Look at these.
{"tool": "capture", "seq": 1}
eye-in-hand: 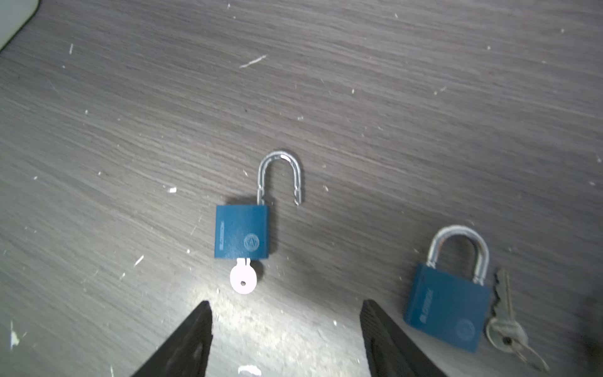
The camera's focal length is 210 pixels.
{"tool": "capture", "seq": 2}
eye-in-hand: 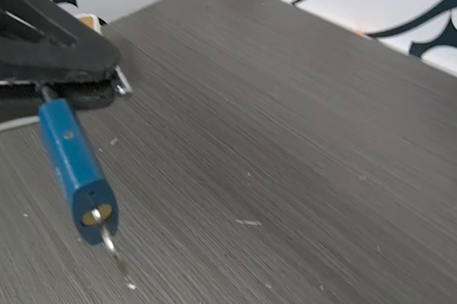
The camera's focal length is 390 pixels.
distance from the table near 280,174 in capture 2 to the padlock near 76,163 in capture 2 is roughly thirty centimetres
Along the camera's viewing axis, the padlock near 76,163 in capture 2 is twelve centimetres out.
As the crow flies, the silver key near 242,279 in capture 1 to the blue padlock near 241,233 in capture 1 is three centimetres.
